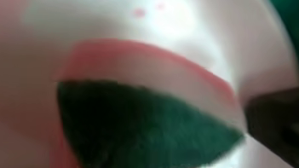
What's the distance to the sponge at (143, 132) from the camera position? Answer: 9.9 centimeters
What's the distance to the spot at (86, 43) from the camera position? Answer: 9.1 centimeters
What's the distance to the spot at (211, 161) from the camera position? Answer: 11.5 centimeters
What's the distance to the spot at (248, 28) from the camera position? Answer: 10.7 centimeters
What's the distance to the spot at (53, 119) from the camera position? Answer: 9.3 centimeters
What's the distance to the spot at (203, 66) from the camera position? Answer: 10.7 centimeters
